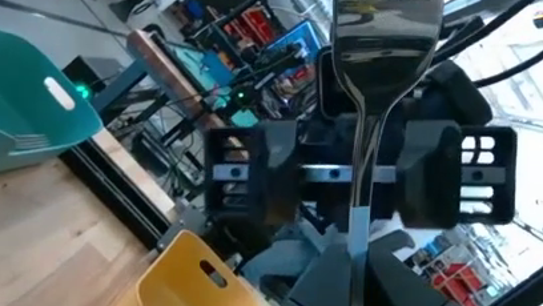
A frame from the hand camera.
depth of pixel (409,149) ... 21.0 centimeters.
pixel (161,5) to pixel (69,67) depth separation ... 299.1 centimeters.
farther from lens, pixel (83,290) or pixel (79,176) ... Pixel (79,176).
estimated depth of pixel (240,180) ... 26.6 centimeters.
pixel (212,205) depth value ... 27.1 centimeters.
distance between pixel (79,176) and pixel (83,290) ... 19.6 centimeters.
